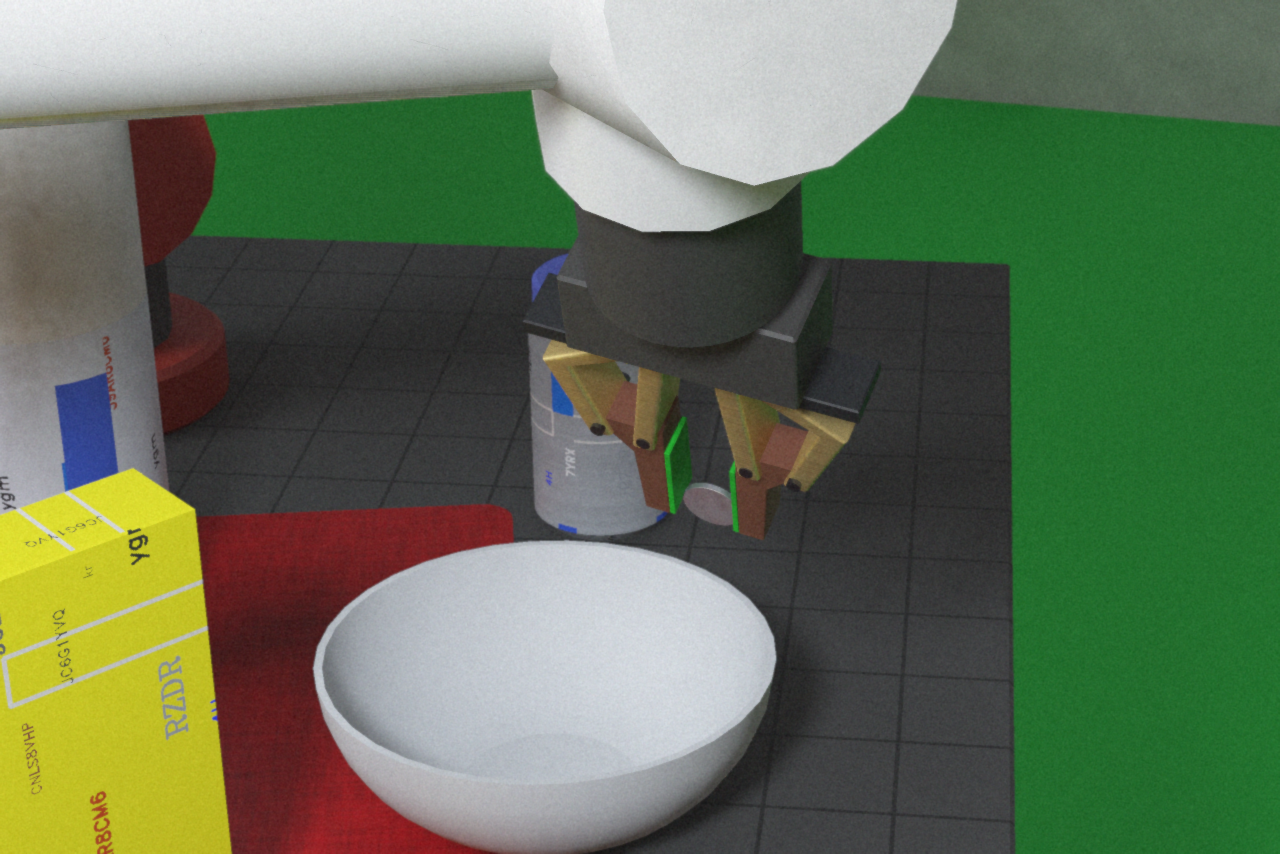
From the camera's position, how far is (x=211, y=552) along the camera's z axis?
111.8 centimetres

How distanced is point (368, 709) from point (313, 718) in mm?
55

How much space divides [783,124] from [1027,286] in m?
3.166

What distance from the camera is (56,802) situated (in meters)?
0.781

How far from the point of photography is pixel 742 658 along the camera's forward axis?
951mm

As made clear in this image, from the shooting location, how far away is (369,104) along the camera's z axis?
445.0cm

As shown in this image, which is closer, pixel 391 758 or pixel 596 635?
pixel 391 758

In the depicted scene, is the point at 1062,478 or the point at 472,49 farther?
the point at 1062,478

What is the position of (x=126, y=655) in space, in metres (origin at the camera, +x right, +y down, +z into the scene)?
(-0.159, 0.071, 0.780)

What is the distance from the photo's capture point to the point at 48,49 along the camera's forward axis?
517mm

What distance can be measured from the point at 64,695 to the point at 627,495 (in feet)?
1.258

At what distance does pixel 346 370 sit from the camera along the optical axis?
1288mm

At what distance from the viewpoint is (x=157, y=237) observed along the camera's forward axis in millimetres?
1191

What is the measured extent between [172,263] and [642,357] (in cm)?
75.6

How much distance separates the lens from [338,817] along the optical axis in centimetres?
93.6

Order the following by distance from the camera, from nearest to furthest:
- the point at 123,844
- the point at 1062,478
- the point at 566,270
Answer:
the point at 566,270, the point at 123,844, the point at 1062,478

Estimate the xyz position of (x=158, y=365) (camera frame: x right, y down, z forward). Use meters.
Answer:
(-0.232, -0.030, 1.213)
